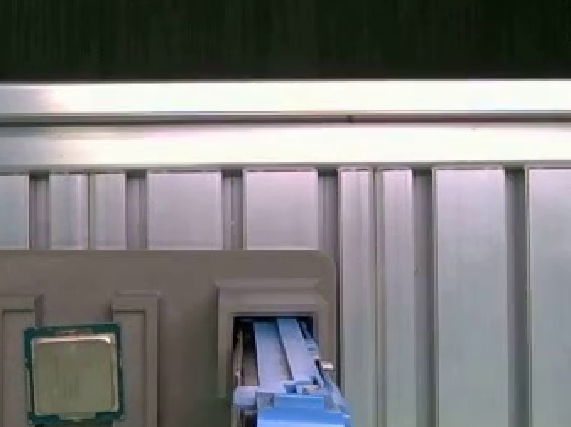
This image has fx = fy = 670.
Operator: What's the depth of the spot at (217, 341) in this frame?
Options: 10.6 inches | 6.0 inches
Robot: 10.6 inches
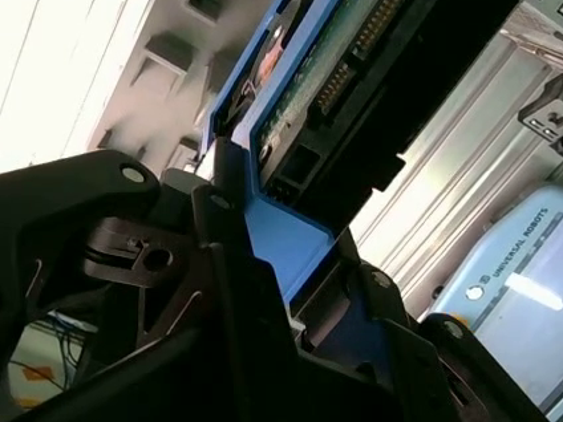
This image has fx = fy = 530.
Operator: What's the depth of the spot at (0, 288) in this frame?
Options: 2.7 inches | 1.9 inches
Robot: 2.7 inches
